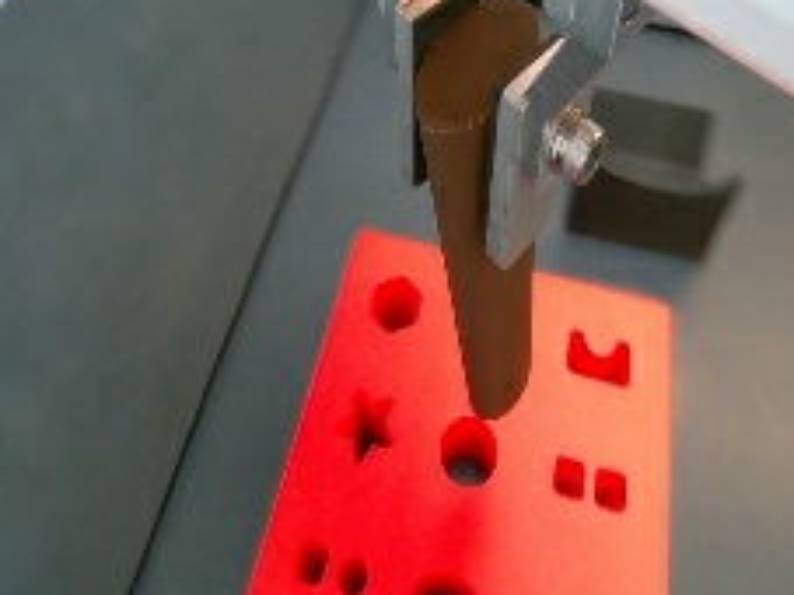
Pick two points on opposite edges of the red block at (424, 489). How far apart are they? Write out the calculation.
Physical span ≈ 22.5 cm
Opposite edges: (292, 458), (666, 548)
Span in the image = √((666 - 292)² + (548 - 458)²) = 385 px
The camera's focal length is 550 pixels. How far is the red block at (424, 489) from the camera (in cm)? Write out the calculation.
Distance from the camera = focal length × physical span / span in the image = 550 × 22.5 / 385 = 32.1 cm
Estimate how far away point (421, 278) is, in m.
0.393
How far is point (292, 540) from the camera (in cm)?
31.7
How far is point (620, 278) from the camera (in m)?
0.451
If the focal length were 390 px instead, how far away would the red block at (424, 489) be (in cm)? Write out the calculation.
Distance from the camera = focal length × physical span / span in the image = 390 × 22.5 / 385 = 22.8 cm
